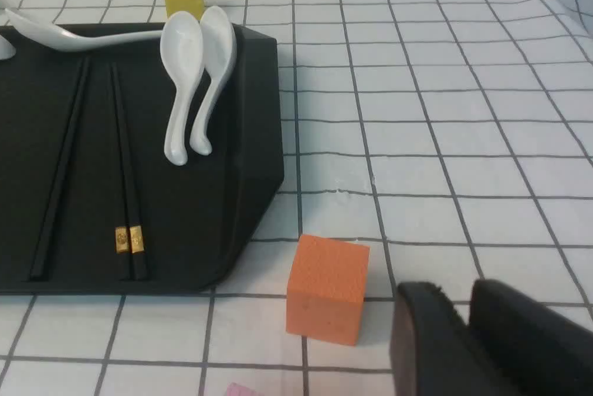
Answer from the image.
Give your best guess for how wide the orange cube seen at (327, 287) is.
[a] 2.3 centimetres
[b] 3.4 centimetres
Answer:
[b] 3.4 centimetres
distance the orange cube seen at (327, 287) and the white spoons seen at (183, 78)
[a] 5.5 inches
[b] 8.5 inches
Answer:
[b] 8.5 inches
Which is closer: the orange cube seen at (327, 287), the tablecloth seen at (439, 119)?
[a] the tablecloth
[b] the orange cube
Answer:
[b] the orange cube
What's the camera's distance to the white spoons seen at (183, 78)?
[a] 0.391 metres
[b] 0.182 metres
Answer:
[a] 0.391 metres
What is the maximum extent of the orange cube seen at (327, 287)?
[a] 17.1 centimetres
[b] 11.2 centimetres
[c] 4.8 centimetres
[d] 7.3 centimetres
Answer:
[c] 4.8 centimetres
